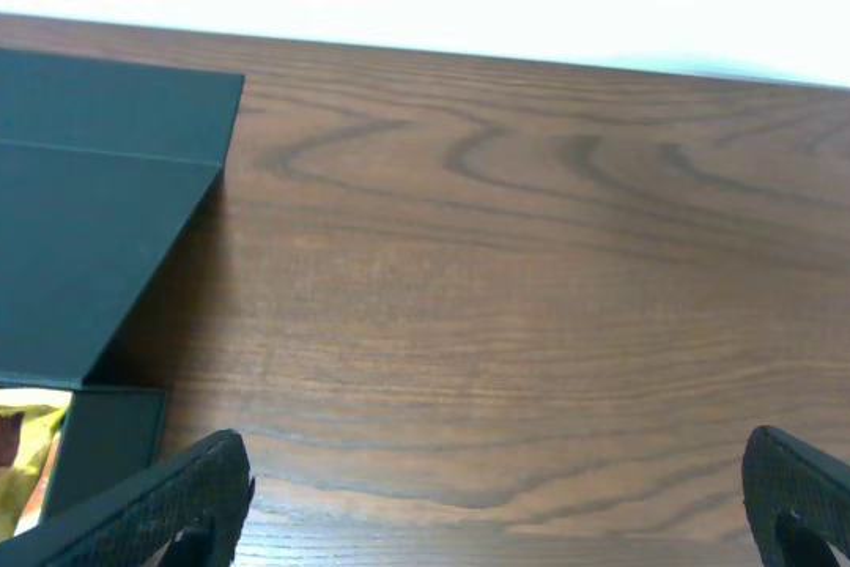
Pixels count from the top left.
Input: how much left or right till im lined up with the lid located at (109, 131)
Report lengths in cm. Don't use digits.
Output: left: twenty-nine centimetres
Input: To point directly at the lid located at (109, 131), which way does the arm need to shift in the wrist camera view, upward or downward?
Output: up
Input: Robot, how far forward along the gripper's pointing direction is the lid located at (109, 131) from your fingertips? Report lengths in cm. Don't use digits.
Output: thirty-two centimetres
